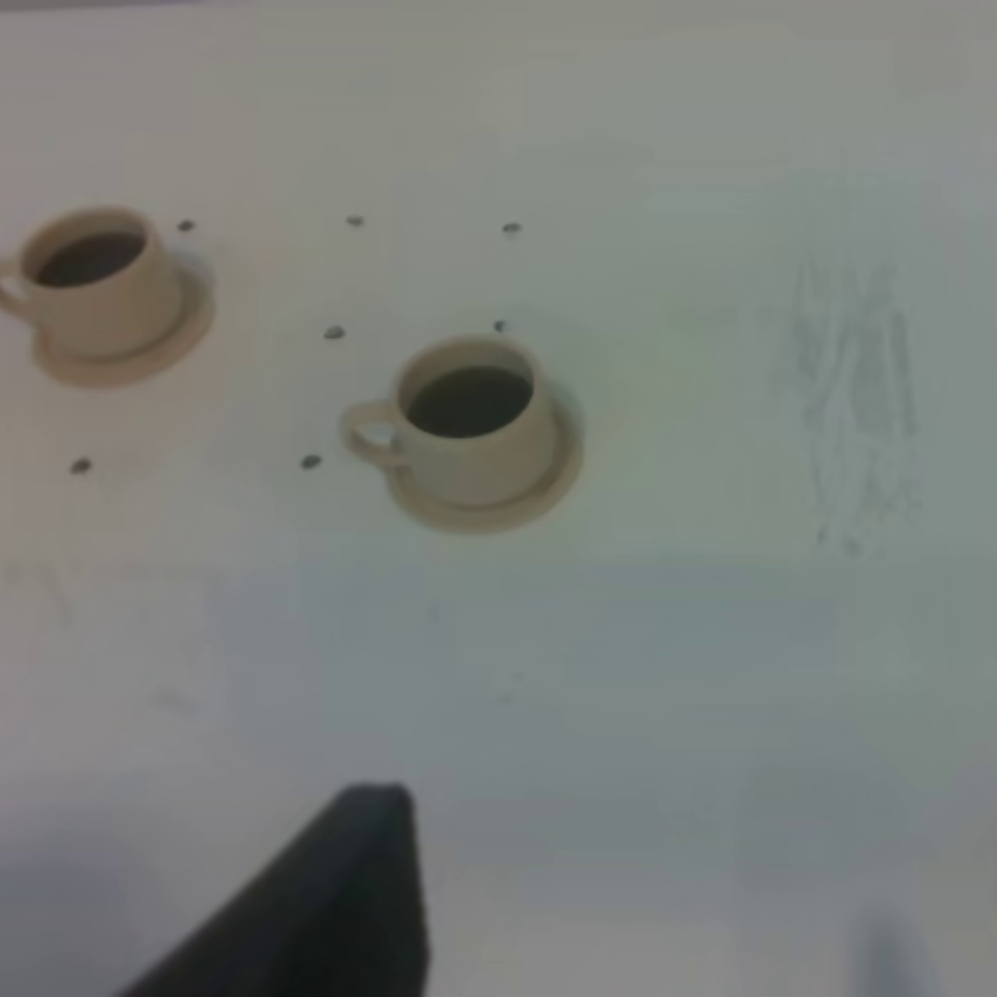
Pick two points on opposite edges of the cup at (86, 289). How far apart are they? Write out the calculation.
Physical size ≈ 6.4 cm
Endpoints: (49, 223), (124, 357)
Size in the image = sqrt((124 - 49)^2 + (357 - 223)^2) = 154 px
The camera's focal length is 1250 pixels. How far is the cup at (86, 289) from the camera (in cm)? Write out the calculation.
Depth = focal length * physical size / size in the image = 1250 * 6.4 / 154 = 51.9 cm
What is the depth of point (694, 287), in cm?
53.1
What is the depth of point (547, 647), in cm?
41.9
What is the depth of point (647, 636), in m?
0.418
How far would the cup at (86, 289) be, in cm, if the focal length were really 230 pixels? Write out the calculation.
Depth = focal length * physical size / size in the image = 230 * 6.4 / 154 = 9.6 cm
